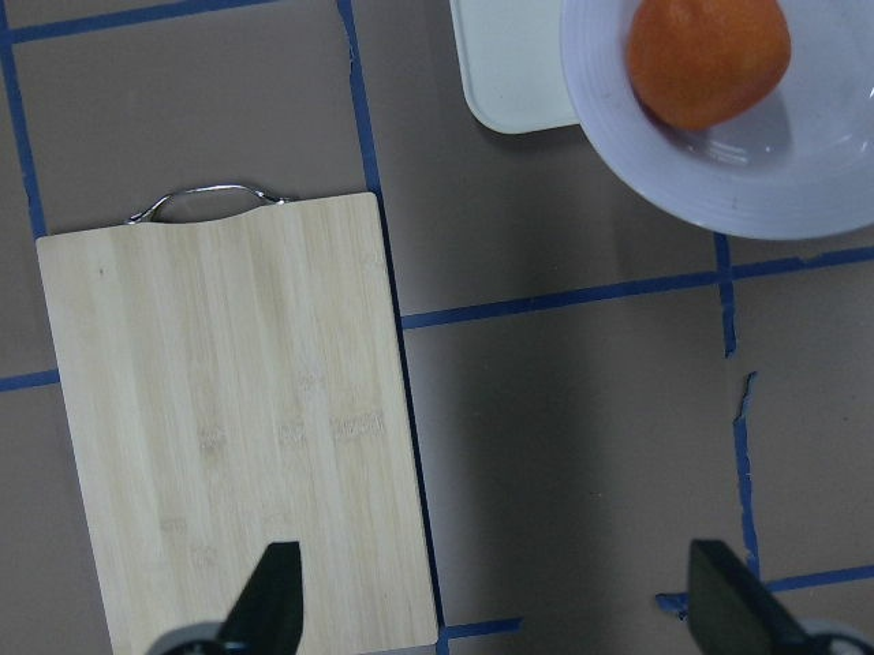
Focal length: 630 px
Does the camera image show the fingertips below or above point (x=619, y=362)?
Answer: Below
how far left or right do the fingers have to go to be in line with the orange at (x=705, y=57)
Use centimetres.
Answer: Right 12.2 centimetres
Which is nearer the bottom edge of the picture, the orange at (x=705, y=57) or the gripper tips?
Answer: The gripper tips
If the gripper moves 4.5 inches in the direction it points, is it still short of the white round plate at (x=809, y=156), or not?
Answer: Yes
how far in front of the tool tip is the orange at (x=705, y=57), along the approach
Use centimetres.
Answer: 17.8 centimetres
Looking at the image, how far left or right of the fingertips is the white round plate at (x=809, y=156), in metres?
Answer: Right 0.212 metres
